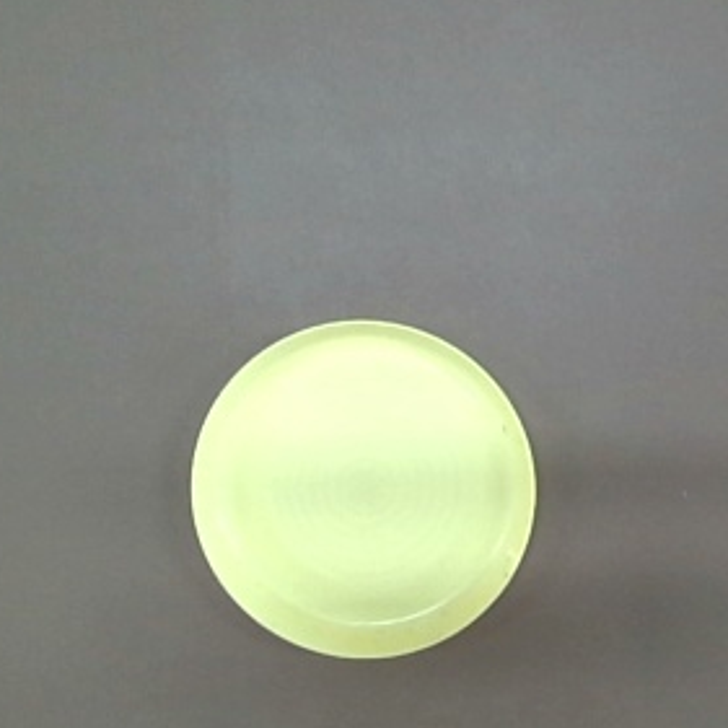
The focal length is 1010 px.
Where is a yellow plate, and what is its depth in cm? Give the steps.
Pixel: (364, 459)
Endpoints: (193, 489), (534, 489)
Apparent size = 534 - 193 = 341 px
Physical size ≈ 18.6 cm
Distance from the camera = focal length * physical size / apparent size = 1010 * 18.6 / 341 = 55.1 cm
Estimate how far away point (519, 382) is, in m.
0.552
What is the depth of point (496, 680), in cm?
57.2
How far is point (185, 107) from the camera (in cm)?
53.3
